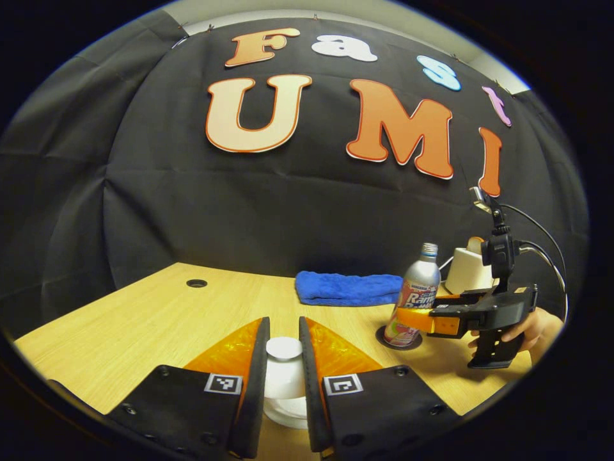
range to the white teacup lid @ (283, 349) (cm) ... 10
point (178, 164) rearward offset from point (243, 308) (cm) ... 11
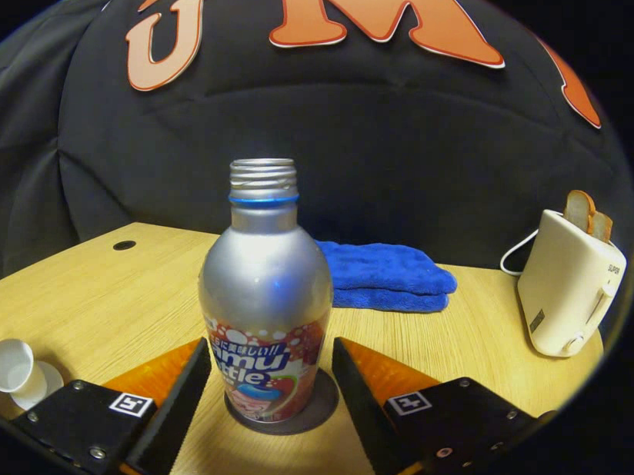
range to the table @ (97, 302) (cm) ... 26
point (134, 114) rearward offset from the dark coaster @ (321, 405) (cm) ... 21
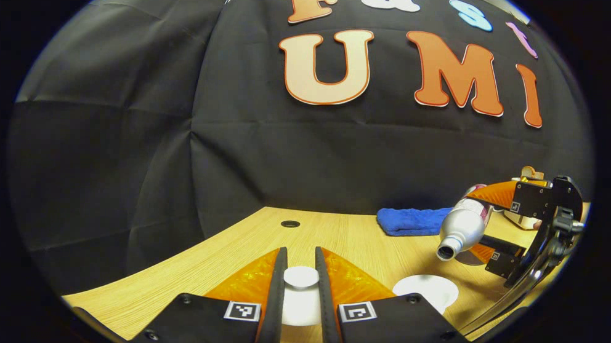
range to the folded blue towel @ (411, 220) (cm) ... 49
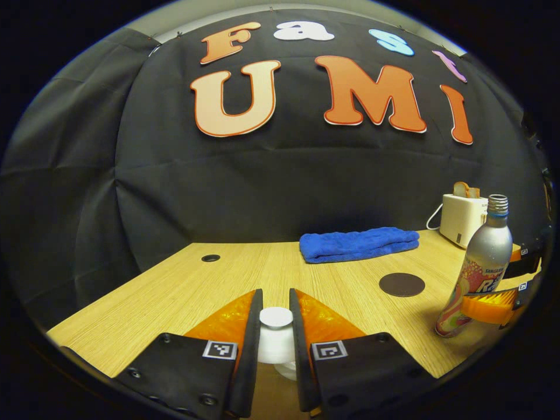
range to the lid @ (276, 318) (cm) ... 10
